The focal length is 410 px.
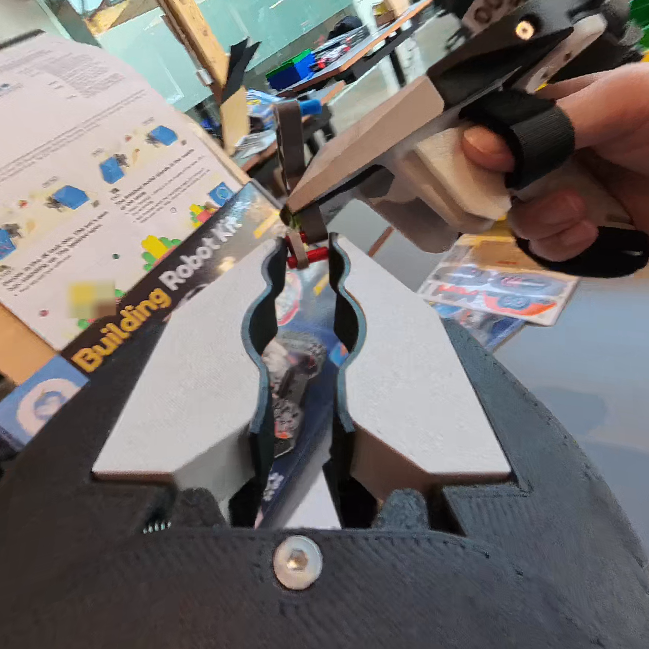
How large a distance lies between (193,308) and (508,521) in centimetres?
7.5

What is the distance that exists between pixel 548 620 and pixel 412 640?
15 mm

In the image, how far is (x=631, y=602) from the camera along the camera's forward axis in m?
0.06

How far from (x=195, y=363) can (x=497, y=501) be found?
58 millimetres

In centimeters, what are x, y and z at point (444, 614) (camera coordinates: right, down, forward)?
(1.3, 3.2, 5.1)

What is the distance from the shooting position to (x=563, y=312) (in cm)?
40.7

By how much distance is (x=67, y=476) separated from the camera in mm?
65

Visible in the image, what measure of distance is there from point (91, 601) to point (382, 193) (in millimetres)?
159

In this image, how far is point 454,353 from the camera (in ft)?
0.29

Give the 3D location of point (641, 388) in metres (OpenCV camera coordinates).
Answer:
(0.240, 0.044, 0.328)

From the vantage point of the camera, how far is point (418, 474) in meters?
0.07

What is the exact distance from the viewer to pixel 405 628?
4.9 centimetres

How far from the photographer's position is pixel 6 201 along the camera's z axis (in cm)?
37.2

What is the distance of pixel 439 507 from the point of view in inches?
2.60

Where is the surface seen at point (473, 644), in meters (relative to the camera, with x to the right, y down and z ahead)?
(0.016, 0.033, 0.049)

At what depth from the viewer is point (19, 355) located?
1.213 feet
